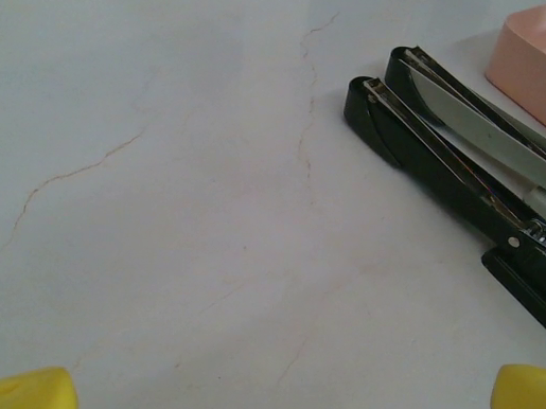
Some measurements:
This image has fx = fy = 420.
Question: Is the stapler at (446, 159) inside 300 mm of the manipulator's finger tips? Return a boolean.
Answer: True

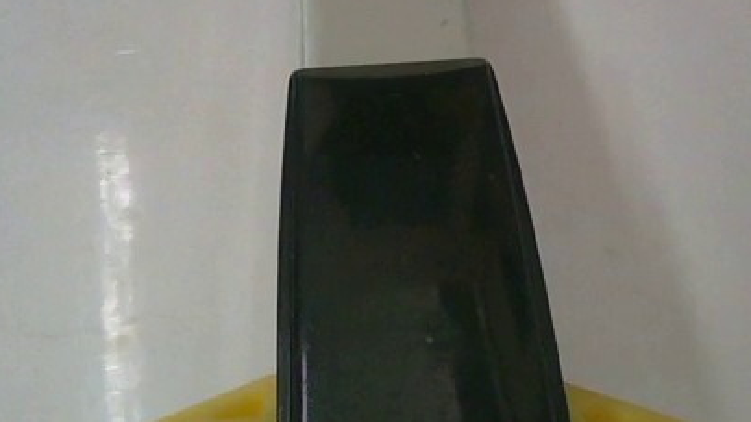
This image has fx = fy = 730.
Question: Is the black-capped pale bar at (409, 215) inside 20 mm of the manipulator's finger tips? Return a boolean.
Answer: False

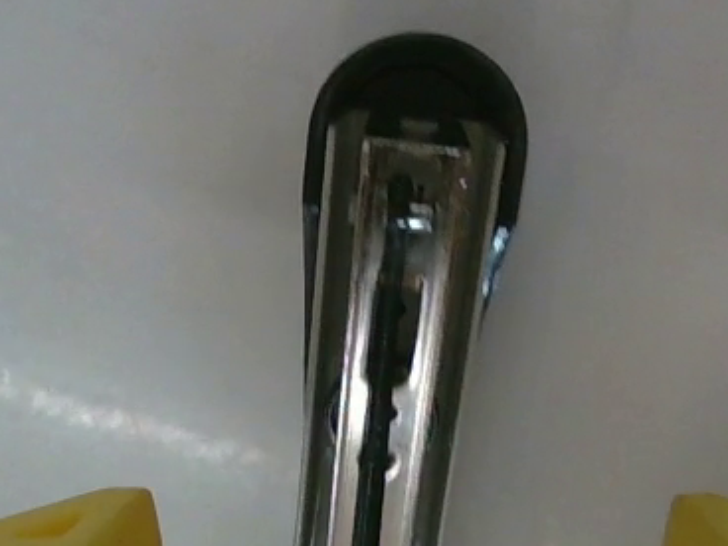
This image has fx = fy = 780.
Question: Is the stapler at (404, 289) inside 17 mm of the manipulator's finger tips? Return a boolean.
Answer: False

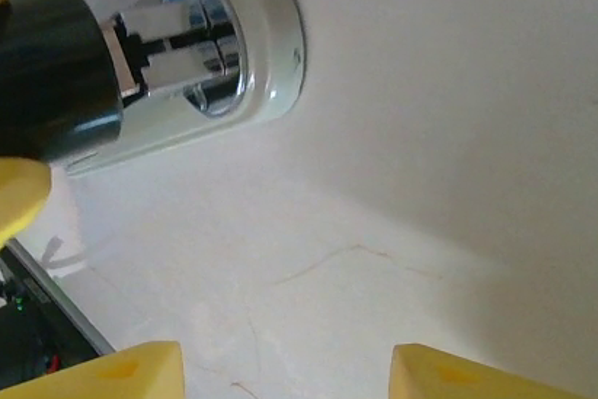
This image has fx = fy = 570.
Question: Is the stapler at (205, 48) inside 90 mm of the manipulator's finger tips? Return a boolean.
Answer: True

